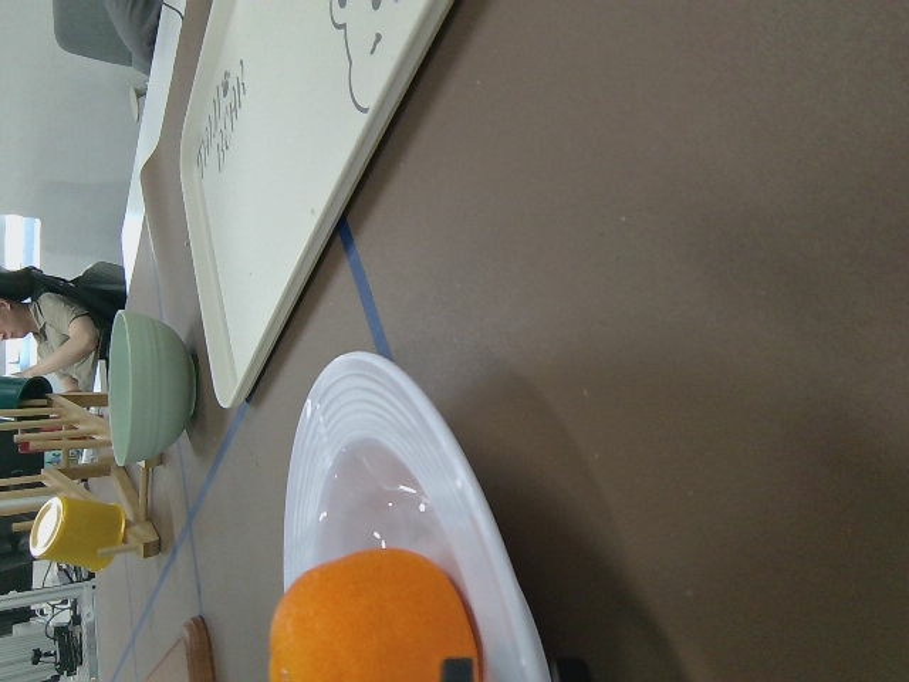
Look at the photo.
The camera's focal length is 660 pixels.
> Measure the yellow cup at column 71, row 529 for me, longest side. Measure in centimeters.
About 9.2 cm.
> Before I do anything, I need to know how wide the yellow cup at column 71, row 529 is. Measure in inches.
About 2.5 in.
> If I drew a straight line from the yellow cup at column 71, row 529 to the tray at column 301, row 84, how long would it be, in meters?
About 0.560 m.
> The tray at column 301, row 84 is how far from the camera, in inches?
About 14.1 in.
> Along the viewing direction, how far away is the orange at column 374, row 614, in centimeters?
About 18.2 cm.
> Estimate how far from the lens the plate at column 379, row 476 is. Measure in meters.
About 0.238 m.
